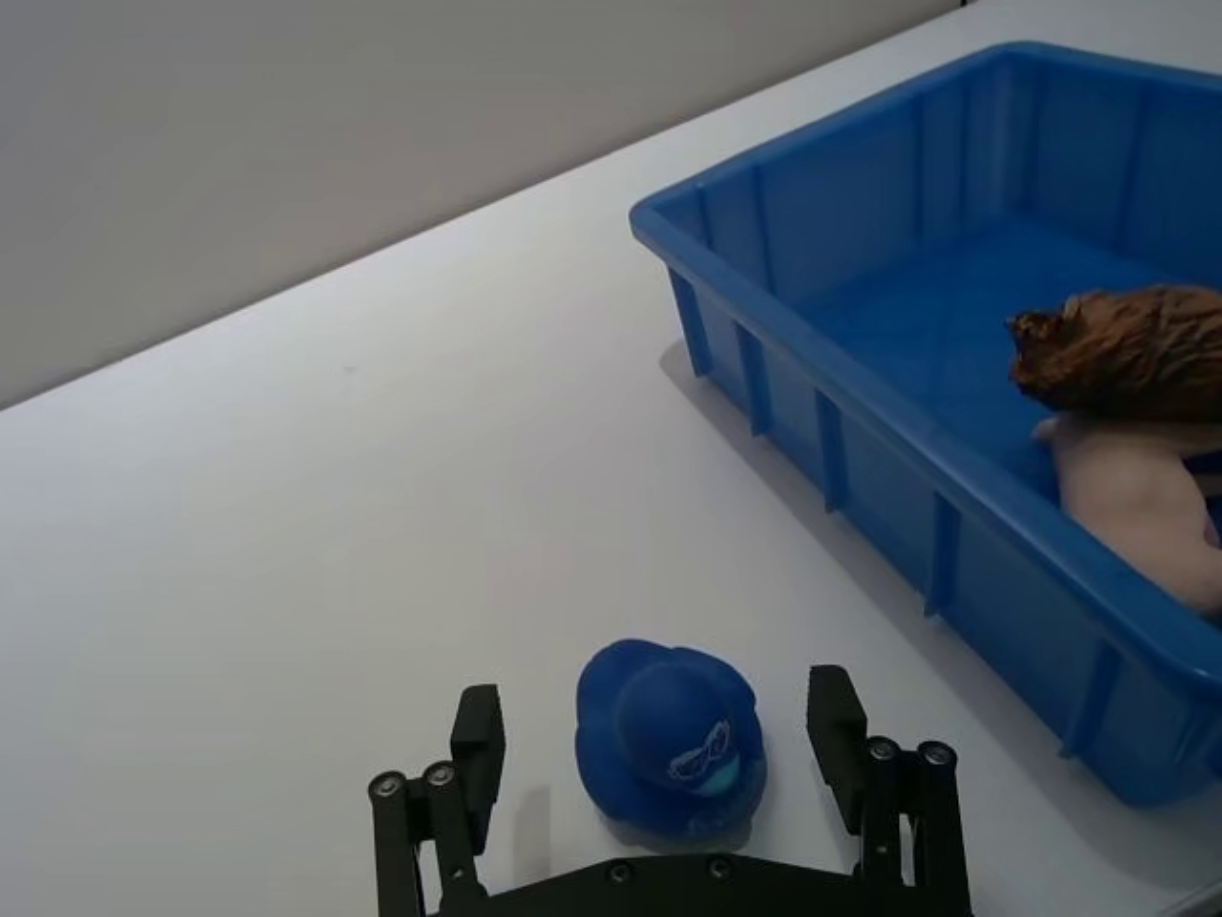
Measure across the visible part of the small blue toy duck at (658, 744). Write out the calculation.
Actual size: about 4.3 cm
Edge pixels: (575, 744), (762, 744)
Apparent size = 762 - 575 = 187 px
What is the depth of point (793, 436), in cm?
23.6
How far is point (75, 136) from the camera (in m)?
0.384
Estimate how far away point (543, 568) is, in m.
0.236
